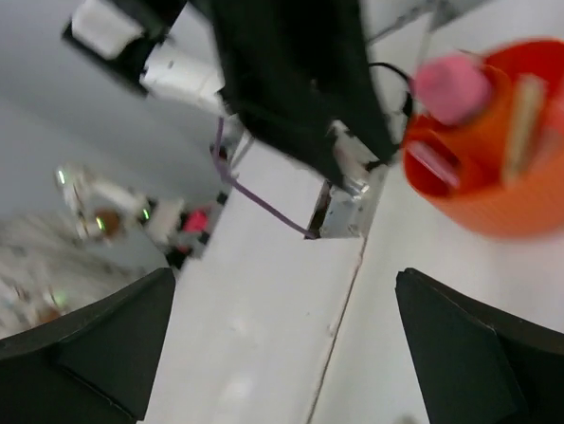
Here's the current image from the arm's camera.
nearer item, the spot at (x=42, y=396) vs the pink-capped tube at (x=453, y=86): spot at (x=42, y=396)
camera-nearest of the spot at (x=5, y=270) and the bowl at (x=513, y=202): bowl at (x=513, y=202)
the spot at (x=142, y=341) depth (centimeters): 11.5
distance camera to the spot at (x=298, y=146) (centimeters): 21.4
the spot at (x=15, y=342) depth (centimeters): 7.7
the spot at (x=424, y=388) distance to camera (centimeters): 11.9
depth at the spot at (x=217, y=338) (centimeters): 65.1
